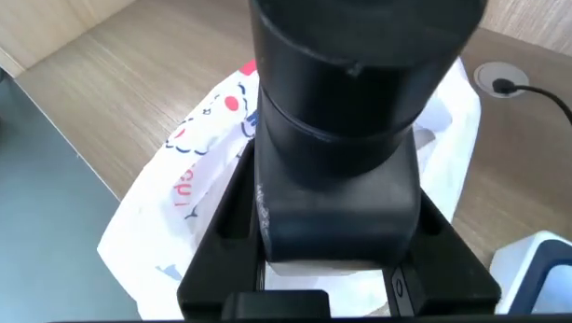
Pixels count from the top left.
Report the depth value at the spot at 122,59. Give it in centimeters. 52.0 centimeters
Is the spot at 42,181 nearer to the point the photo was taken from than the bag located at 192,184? no
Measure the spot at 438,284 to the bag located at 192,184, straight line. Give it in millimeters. 167 millimeters
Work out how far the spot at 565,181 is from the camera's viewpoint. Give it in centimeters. 31.8 centimeters
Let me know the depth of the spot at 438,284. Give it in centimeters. 7.0 centimeters
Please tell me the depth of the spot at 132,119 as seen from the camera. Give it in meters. 0.433 meters
